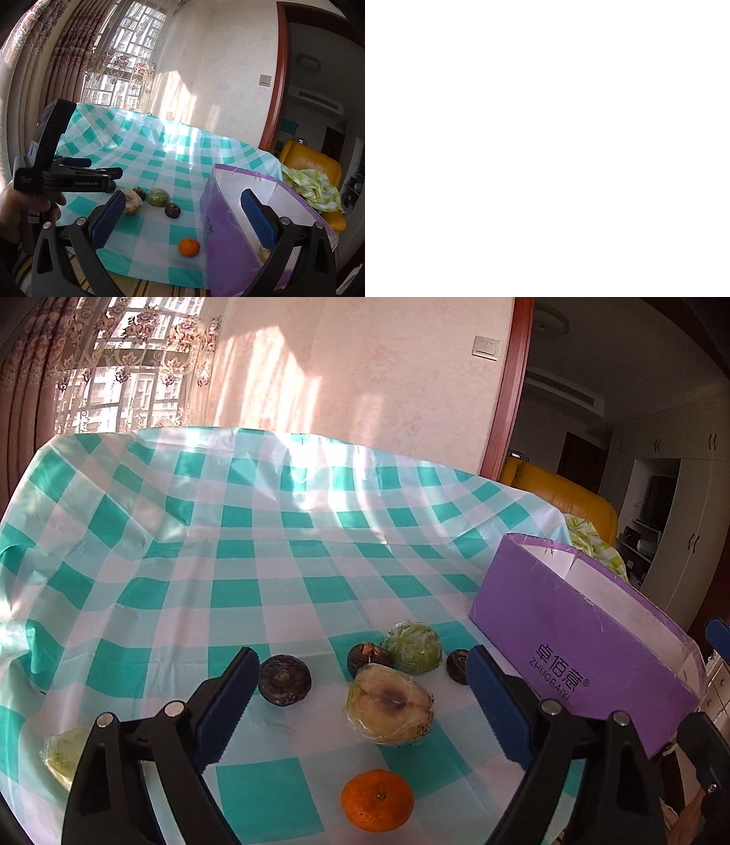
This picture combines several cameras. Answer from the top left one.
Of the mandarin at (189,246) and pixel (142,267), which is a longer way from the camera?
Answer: mandarin at (189,246)
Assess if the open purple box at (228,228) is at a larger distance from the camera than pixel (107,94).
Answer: No.
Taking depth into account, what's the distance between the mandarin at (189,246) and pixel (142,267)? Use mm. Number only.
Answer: 84
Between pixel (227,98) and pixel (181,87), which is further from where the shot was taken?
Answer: pixel (181,87)
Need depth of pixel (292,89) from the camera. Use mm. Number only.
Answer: 3008
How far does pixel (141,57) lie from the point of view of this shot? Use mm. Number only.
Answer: 1221
